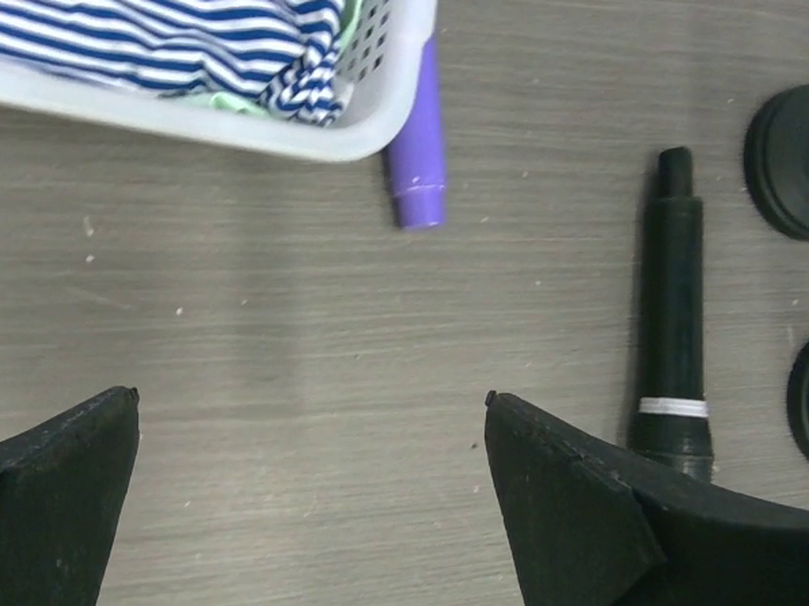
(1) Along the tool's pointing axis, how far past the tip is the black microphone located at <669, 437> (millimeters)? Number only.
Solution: 94
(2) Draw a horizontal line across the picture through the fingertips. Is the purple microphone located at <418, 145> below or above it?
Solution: above
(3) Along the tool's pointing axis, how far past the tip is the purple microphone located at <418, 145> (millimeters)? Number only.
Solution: 210
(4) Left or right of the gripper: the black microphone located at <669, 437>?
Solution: right
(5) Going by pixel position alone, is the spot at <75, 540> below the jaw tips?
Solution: yes
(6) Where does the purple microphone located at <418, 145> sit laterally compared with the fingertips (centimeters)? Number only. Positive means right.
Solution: +5.8
